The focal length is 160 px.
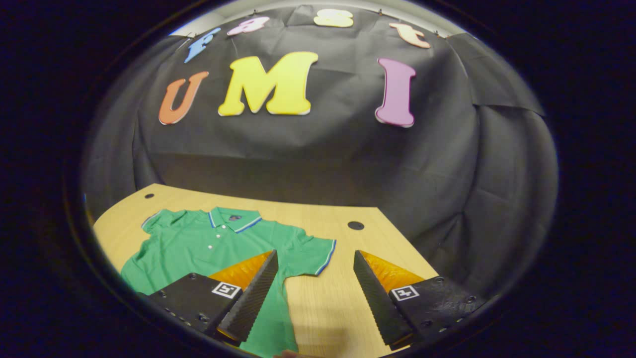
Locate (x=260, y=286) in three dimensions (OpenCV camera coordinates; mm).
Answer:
(-42, 83, 86)

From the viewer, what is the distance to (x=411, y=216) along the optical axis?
1.781 ft

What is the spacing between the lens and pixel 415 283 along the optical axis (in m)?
0.07

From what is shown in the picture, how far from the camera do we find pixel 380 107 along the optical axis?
1.394ft

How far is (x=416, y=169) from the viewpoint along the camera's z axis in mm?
506

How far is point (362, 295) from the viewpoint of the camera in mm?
216

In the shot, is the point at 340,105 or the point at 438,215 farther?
the point at 438,215

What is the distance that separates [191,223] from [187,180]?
1.001 ft

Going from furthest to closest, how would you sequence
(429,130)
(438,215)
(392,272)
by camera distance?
1. (438,215)
2. (429,130)
3. (392,272)

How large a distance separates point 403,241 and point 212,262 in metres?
0.49

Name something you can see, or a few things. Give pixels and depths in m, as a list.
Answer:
- table (343, 303): 0.199 m

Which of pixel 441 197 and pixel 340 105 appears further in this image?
pixel 441 197

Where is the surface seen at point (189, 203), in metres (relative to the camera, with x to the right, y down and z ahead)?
(-0.478, 0.084, 0.437)

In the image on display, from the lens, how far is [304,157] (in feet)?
1.65

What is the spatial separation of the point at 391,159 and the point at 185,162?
31.48 inches

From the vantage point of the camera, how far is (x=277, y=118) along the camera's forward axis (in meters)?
0.46

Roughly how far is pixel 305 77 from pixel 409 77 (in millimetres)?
371

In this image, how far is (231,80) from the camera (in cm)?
41.8
